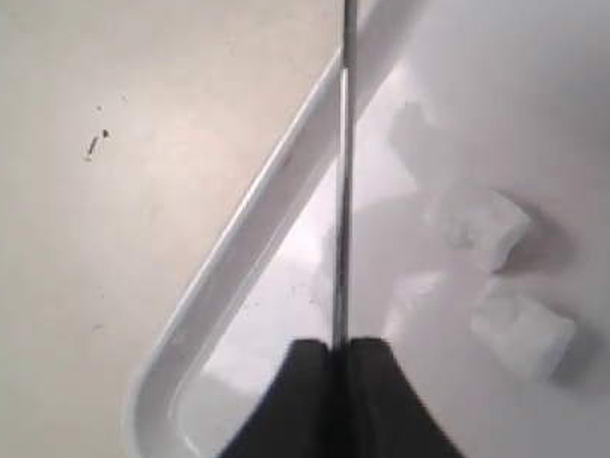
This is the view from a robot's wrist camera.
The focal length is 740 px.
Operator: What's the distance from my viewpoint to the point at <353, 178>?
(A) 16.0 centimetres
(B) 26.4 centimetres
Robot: (B)
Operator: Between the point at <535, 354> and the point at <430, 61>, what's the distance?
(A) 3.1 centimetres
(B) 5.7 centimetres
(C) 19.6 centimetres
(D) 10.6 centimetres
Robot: (D)
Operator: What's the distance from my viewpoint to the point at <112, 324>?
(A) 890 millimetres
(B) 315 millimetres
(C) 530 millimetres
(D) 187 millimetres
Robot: (B)
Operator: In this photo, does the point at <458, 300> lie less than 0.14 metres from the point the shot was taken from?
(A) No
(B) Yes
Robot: (A)
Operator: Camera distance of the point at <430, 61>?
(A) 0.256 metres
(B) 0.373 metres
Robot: (A)
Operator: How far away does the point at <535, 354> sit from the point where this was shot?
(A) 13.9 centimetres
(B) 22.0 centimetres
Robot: (B)
